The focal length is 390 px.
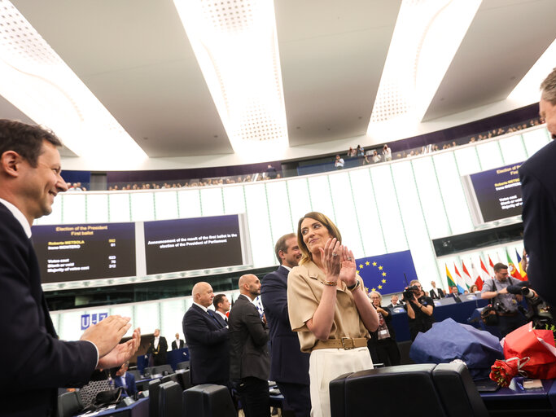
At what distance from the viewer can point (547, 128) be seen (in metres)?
1.30

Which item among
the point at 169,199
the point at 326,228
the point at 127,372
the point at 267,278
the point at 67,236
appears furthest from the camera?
the point at 169,199

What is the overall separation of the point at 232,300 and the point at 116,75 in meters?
7.26

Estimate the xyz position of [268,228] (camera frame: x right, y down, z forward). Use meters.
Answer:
(-0.36, 0.74, 14.54)

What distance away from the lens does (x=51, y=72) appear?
11281 millimetres

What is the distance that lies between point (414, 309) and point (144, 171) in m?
12.6

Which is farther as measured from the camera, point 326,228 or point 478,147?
point 478,147

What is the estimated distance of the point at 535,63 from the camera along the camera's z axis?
42.8ft

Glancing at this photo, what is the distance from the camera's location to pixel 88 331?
112 cm

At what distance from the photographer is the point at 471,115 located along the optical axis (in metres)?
15.3

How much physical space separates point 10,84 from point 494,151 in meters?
15.4

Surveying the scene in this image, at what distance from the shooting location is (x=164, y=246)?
13.0 m

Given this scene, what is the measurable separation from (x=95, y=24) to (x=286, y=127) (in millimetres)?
7832

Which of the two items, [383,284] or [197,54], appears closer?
[197,54]

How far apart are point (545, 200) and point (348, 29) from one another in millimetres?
10140

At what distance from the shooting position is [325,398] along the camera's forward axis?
1.51 meters

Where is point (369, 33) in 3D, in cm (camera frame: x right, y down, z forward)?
(241, -462, 1025)

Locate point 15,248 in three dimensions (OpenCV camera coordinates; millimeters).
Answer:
(-630, 97, 946)

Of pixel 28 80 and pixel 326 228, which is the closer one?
pixel 326 228

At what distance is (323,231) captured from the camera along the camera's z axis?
1.97 meters

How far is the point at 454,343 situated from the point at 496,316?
9.12 feet

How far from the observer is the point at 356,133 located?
1600cm

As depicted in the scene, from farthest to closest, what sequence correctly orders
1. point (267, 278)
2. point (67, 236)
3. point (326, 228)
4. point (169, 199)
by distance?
point (169, 199) → point (67, 236) → point (267, 278) → point (326, 228)
